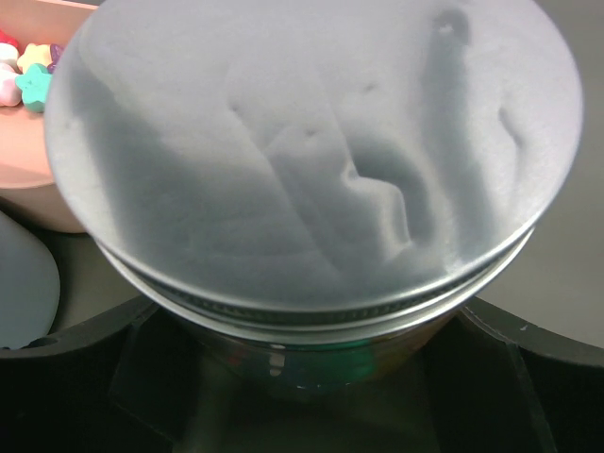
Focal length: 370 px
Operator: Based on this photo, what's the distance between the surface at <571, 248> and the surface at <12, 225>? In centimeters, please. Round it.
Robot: 21
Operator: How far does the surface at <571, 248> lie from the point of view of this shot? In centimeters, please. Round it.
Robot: 14
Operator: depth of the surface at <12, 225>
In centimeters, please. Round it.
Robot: 13
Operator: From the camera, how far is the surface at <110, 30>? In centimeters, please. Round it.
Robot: 7
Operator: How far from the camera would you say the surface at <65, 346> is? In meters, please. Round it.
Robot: 0.07
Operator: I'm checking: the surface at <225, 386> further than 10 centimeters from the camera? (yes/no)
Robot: Yes.
